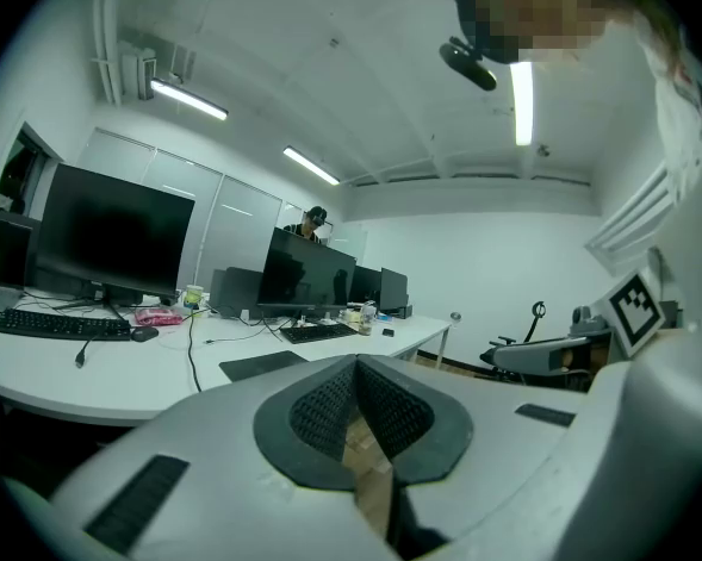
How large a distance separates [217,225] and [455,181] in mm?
4316

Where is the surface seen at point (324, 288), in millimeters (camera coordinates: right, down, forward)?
(-150, 48, 1021)

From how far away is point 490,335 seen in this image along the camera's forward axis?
7.175 ft

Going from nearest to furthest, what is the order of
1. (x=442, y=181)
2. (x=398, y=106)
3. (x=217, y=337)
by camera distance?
(x=217, y=337), (x=398, y=106), (x=442, y=181)

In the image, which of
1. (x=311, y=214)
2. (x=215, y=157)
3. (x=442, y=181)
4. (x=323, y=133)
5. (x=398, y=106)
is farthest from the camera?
(x=442, y=181)

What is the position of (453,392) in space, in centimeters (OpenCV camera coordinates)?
(4.2, 4.7, 6.3)

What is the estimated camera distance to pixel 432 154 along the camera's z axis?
2.474m

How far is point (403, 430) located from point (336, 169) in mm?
4569

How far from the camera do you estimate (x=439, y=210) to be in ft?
9.886

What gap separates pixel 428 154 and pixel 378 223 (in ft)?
5.676

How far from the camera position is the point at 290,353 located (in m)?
0.596

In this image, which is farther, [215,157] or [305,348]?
[215,157]

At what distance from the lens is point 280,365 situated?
1.638 feet

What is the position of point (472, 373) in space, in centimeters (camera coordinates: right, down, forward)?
(175.0, 137.3, 217.2)

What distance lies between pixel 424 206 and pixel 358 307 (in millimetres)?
2669

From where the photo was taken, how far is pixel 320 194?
382.5cm

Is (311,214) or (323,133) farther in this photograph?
(323,133)

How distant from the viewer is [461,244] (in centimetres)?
267.6

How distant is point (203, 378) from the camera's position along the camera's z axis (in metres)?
0.327

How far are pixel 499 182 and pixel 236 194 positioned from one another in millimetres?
4570

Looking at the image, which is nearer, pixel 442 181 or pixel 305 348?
pixel 305 348

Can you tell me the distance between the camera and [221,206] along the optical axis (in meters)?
2.386

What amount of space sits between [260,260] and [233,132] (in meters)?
2.338
